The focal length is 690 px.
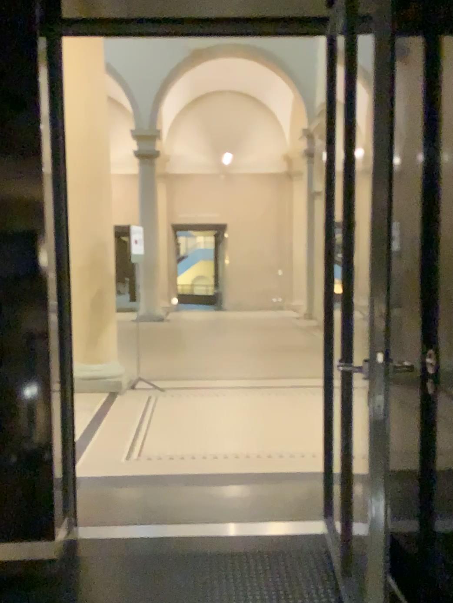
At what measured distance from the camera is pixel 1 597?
2.85 metres

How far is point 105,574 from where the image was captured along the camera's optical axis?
308 centimetres

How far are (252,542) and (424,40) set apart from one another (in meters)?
2.40

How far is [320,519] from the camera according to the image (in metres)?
3.50

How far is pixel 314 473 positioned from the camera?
4489 millimetres

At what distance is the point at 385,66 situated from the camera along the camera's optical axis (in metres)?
2.11

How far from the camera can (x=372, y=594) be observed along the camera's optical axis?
2.17m

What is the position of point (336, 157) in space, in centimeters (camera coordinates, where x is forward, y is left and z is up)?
(309, -49, 64)

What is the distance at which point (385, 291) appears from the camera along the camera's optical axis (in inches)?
84.7

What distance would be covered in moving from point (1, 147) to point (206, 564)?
2126 mm

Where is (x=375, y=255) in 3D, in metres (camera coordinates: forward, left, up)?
(2.11, -0.45, 0.14)

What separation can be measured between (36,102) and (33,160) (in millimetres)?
258

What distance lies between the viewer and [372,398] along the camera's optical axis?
214cm

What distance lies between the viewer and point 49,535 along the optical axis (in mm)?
3244

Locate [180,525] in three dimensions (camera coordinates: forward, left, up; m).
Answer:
(3.63, 0.24, -1.19)
